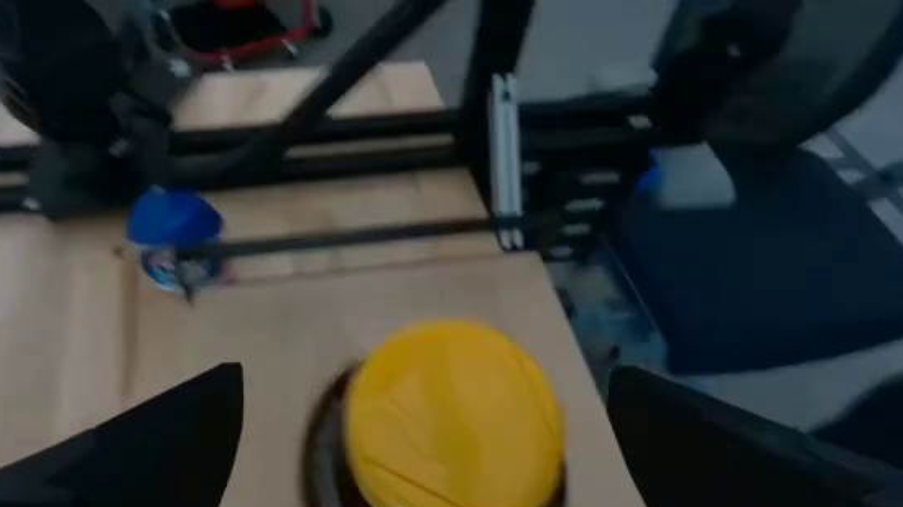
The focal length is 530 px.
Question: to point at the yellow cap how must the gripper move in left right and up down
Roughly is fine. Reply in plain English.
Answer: 4 millimeters right and 6 millimeters down in the tool frame.

